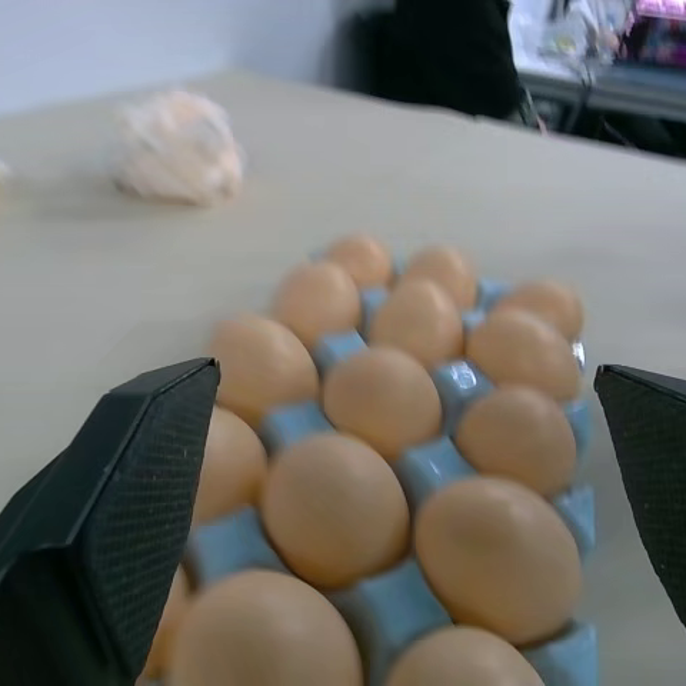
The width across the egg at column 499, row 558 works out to 4 centimetres.
